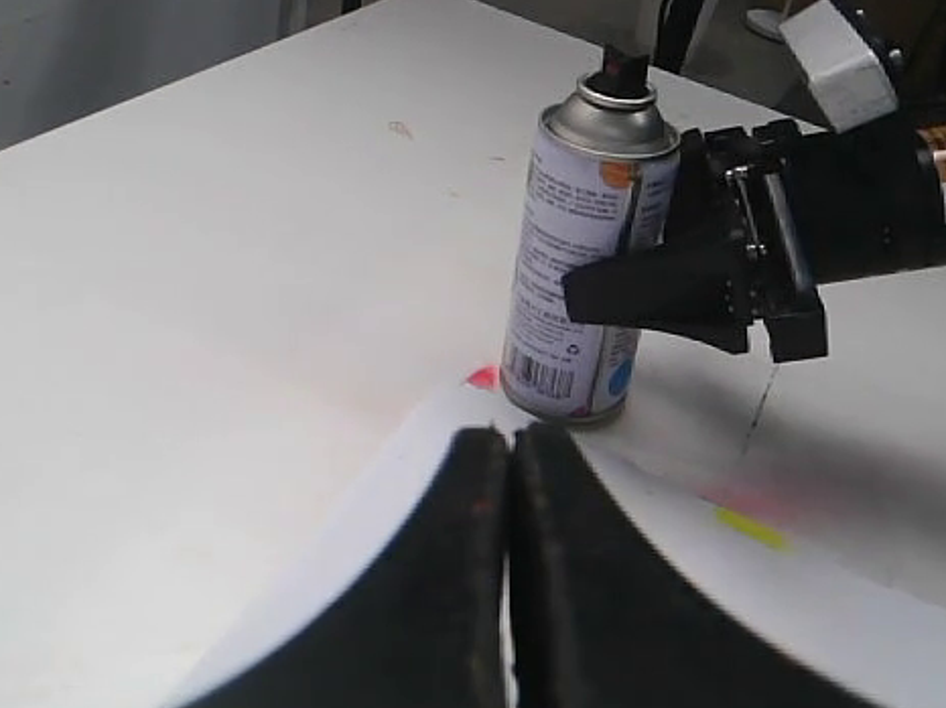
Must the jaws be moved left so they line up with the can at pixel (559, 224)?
No
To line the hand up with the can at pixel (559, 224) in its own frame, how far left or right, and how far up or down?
Right 2.1 cm / down 4.9 cm
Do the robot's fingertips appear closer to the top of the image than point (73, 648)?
Yes
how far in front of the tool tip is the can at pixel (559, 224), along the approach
27.5 cm
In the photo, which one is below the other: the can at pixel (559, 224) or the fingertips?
The fingertips
